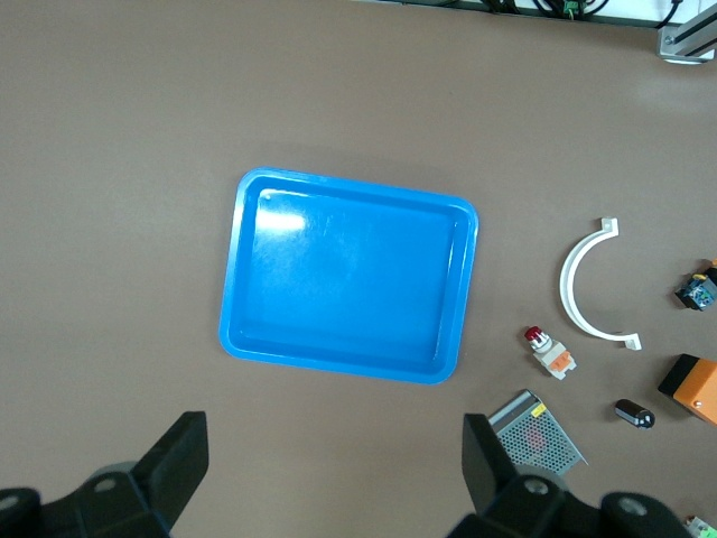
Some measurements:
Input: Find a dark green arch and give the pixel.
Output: This image doesn't seem to have a dark green arch in it.
Input: Do you see a capacitor anywhere?
Output: Yes.
Input: Please report the distance between the lens and the blue tray located at (348, 274). Reply in plain English.
Output: Measured from the camera, the blue tray located at (348, 274) is 626 mm away.
Input: Depth estimate for the point at (573, 296), please. Reply in plain English.
Output: The camera is separated from the point at (573, 296) by 625 mm.
